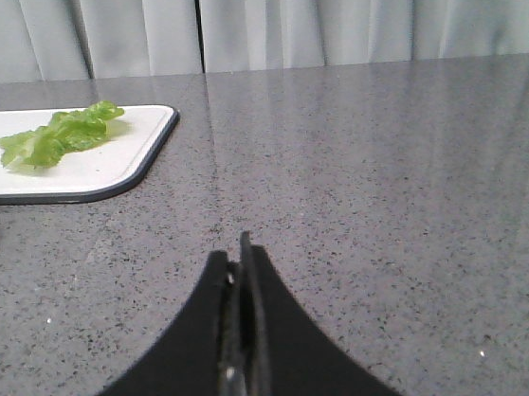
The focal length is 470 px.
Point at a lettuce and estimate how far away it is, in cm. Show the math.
Location: (77, 130)
Edge pixels: (1, 163), (121, 109)
Apparent span = √((121 − 1)² + (163 − 109)²) = 132 px
Actual span ≈ 13.4 cm
Distance = focal length × actual span / apparent span = 470 × 13.4 / 132 = 47.7 cm
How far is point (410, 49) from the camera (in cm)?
73.2
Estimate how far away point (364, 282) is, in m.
0.27
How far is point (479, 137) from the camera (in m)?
0.45
